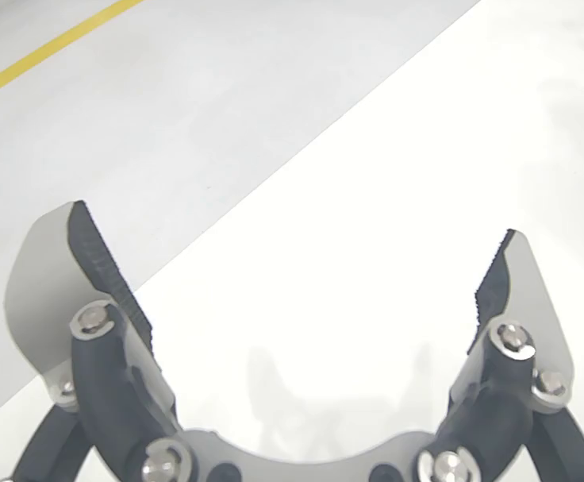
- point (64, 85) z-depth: 1380 millimeters
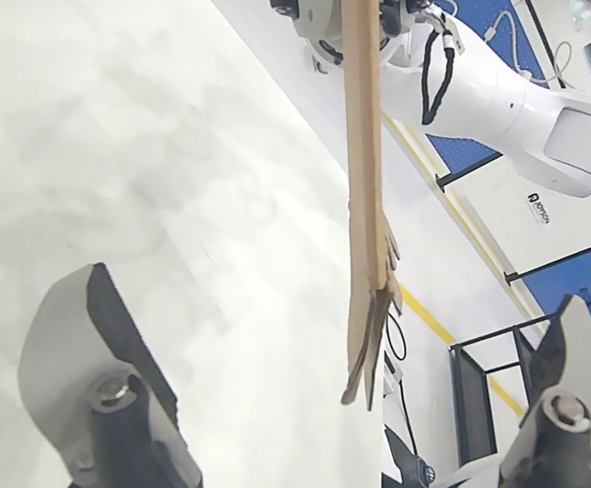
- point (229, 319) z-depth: 364 millimeters
